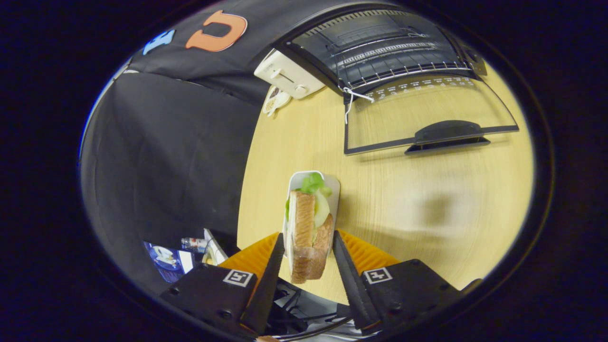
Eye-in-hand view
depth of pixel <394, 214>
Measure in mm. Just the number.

166

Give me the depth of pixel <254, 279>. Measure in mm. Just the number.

65

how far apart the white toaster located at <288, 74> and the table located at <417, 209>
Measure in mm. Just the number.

356

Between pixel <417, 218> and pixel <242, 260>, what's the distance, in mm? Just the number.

185

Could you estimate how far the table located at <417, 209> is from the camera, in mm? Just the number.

147

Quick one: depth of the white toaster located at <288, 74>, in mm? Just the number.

257

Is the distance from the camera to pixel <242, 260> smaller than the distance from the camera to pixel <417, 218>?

yep

